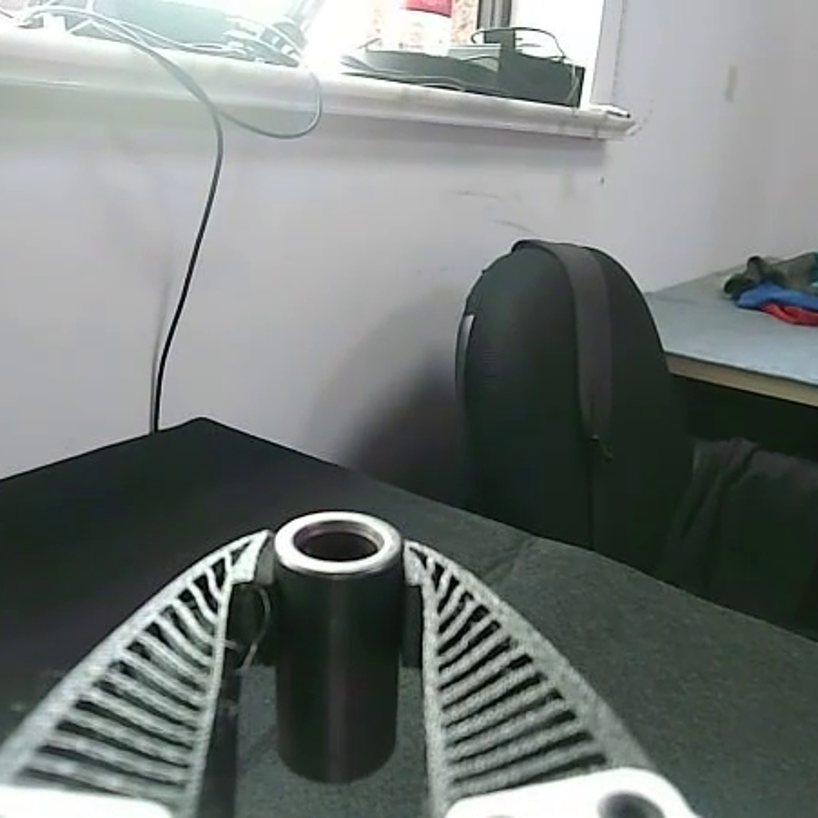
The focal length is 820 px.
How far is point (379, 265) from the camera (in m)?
0.80
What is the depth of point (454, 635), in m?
0.11
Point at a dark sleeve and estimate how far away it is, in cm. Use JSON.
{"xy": [340, 673], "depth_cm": 12.3}
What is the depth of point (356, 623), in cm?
12.0
